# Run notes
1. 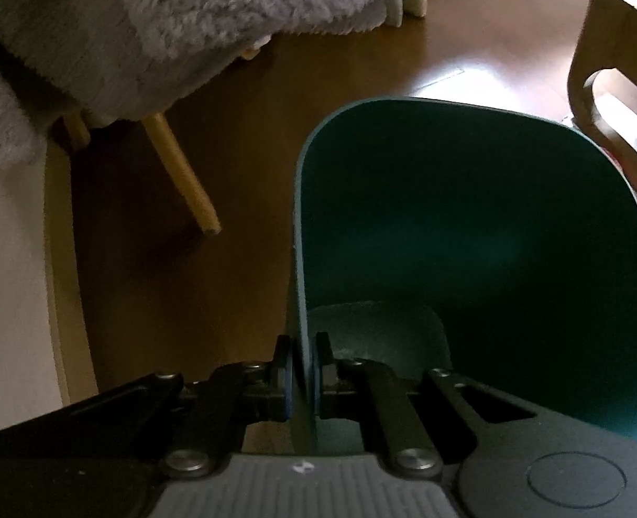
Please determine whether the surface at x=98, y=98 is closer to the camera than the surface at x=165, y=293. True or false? True.
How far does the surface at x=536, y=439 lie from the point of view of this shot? ~6.0 cm.
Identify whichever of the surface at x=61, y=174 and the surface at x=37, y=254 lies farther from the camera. The surface at x=61, y=174.
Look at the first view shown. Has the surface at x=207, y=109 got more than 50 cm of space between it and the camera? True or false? True.
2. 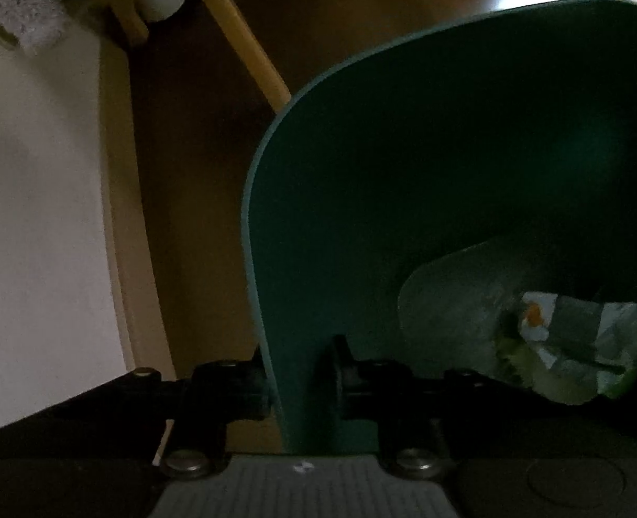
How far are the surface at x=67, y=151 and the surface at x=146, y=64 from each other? ~27.4 cm.
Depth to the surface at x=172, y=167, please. ~51.3 cm.
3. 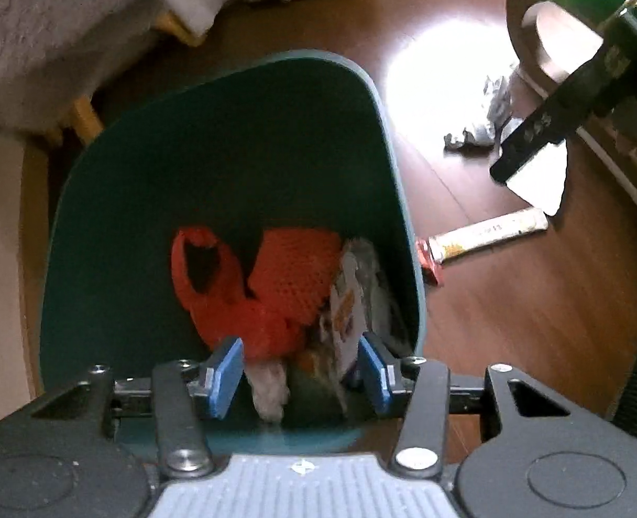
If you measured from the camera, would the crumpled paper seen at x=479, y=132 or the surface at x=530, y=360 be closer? The surface at x=530, y=360.
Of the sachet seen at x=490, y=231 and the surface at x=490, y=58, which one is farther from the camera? The surface at x=490, y=58.
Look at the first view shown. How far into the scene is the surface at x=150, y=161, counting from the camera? ~63.7 cm.
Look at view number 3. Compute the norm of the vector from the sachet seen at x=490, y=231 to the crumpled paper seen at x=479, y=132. ~13.7 cm.
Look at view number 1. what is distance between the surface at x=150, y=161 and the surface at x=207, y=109 ~14.4 cm.
